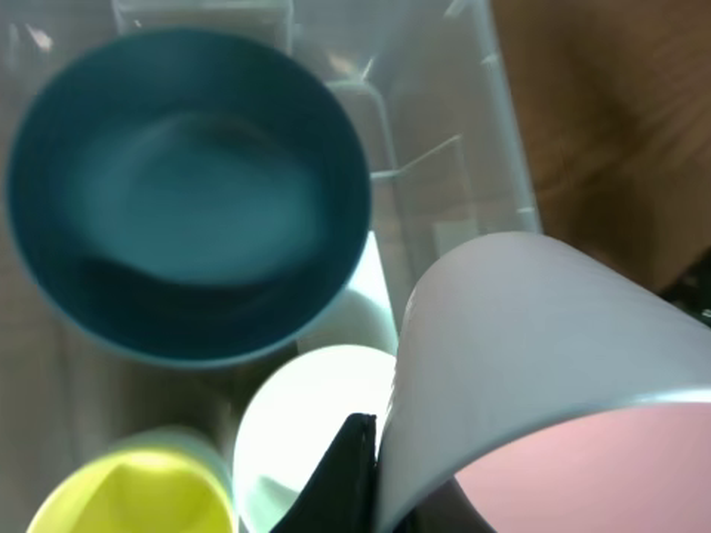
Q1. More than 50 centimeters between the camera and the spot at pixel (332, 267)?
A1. nope

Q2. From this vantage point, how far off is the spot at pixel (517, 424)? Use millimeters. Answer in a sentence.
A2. The distance from the camera to the spot at pixel (517, 424) is 62 millimeters.

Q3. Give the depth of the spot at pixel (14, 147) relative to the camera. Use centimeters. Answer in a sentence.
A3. The spot at pixel (14, 147) lies at roughly 21.1 centimeters from the camera.

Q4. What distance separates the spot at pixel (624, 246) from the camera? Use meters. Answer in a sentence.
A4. The distance between the lens and the spot at pixel (624, 246) is 0.402 meters.

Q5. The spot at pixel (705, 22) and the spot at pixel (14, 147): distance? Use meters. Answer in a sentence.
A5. The 3D distance between the spot at pixel (705, 22) and the spot at pixel (14, 147) comes to 0.581 meters.

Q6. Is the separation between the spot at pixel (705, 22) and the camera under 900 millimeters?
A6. yep

